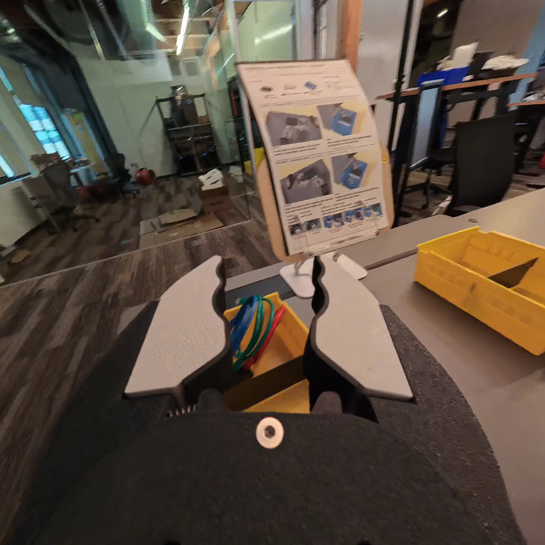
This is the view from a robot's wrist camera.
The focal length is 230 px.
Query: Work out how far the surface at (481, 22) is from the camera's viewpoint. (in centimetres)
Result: Approximately 471.9 cm.
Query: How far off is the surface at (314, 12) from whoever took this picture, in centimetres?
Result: 362.1 cm, roughly.
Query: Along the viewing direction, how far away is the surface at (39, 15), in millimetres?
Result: Its depth is about 3826 mm.
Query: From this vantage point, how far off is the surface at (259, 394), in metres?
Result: Around 0.386 m.
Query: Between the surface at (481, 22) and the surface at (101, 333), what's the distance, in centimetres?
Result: I get 845.0 cm.
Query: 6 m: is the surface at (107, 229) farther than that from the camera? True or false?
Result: False.
